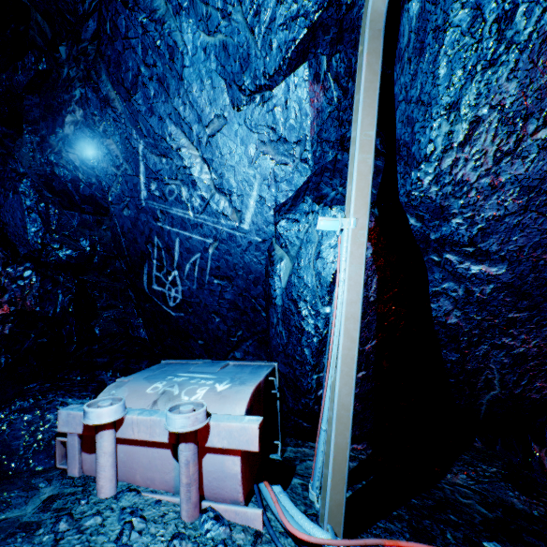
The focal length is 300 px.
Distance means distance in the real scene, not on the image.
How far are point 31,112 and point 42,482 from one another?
13.7ft

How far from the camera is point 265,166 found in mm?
2777

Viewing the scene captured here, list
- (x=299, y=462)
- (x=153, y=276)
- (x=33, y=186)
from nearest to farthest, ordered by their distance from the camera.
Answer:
(x=299, y=462), (x=153, y=276), (x=33, y=186)

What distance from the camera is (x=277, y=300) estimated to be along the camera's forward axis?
291cm

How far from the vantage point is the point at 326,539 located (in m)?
1.62

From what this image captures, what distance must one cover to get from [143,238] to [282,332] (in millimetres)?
1963

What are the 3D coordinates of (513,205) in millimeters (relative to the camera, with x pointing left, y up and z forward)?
(-1379, 388, 1763)

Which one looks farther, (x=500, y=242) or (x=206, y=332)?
(x=206, y=332)

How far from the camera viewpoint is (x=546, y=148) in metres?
1.55

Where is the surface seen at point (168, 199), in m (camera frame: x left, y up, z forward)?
(1.13, 0.78, 3.18)

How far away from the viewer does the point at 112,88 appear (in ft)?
9.33

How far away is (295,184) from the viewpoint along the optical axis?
2.77 m

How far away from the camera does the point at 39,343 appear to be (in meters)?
4.13

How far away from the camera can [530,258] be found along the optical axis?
191 cm

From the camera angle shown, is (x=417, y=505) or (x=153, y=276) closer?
(x=417, y=505)

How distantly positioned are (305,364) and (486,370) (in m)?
1.52

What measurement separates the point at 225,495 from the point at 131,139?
126 inches

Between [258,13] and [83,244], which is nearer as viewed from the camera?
[258,13]

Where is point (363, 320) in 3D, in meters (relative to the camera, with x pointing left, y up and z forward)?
(-0.79, -0.42, 2.64)

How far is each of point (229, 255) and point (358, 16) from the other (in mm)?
2226

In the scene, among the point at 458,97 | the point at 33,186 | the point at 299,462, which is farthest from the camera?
the point at 33,186

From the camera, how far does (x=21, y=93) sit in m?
4.03

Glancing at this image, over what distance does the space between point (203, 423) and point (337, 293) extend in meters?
1.19
